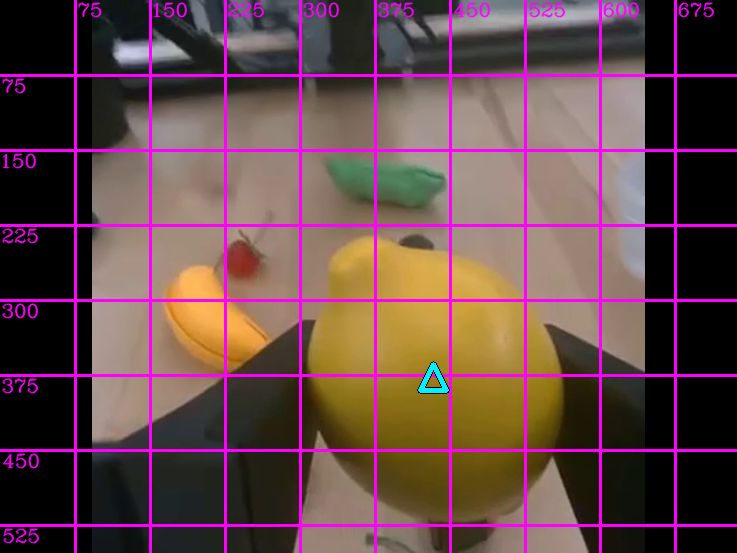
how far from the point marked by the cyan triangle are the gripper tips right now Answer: ~1.4 inches.
